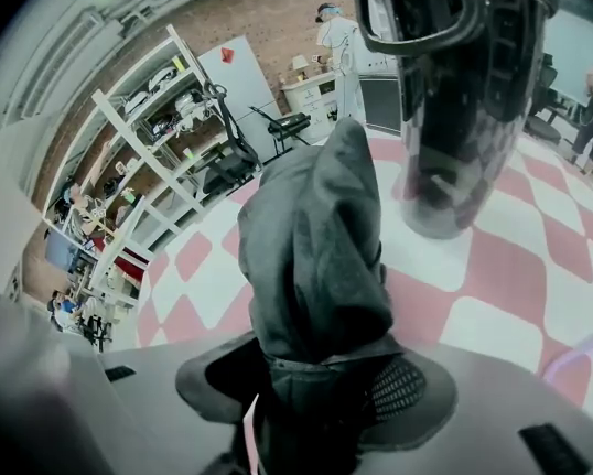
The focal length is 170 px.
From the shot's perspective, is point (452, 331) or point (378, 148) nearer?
point (452, 331)

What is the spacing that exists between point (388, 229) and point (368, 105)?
0.738ft

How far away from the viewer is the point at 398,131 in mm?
212

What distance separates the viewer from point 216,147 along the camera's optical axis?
171.8 centimetres

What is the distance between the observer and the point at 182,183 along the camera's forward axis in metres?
2.419

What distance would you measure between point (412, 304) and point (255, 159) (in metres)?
1.723

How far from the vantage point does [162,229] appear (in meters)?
2.240

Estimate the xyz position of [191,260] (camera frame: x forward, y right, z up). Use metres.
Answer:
(0.248, -0.169, -0.035)

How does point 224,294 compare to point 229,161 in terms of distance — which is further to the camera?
point 229,161

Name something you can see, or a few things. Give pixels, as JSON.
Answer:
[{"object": "pink-and-white checked table", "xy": [495, 287]}, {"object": "folded grey umbrella", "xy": [311, 241]}]

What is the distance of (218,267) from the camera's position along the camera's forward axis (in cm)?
21.3

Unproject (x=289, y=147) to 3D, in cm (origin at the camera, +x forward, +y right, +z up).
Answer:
(223.3, -12.1, 127.7)

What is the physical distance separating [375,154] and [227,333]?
0.302 metres

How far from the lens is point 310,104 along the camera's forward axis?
1874mm

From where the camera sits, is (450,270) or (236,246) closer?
(450,270)

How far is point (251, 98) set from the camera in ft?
5.297

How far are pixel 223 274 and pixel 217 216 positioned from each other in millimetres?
122

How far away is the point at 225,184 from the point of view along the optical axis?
59.14 inches
